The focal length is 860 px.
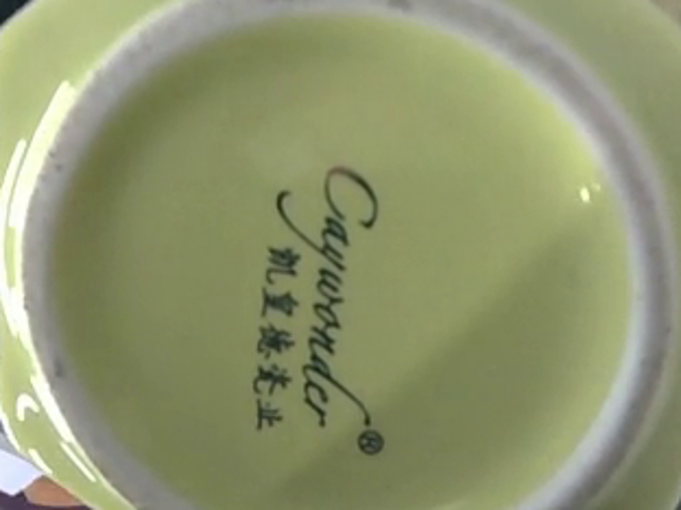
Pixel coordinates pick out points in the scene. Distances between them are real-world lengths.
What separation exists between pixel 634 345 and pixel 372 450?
26 mm

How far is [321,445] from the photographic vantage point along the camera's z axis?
0.080 m

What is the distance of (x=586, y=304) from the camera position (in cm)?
7.8

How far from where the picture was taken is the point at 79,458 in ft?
0.259

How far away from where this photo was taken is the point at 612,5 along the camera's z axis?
75mm

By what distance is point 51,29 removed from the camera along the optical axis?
0.258ft

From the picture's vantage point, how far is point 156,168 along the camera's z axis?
0.251ft

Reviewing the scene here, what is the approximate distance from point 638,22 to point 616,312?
1.00 inches

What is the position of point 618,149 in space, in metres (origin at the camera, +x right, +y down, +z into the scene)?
(0.024, -0.009, 0.074)

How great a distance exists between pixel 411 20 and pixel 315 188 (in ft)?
0.053

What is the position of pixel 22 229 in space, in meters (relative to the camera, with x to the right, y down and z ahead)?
(-0.028, -0.002, 0.077)

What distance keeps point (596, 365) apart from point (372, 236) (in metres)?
0.024

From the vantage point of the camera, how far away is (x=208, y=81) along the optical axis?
0.074 meters

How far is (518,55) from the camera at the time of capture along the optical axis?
72 mm

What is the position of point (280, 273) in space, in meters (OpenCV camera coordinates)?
(-0.005, 0.002, 0.078)

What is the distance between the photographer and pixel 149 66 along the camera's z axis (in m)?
0.073

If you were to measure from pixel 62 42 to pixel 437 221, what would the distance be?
0.037 metres
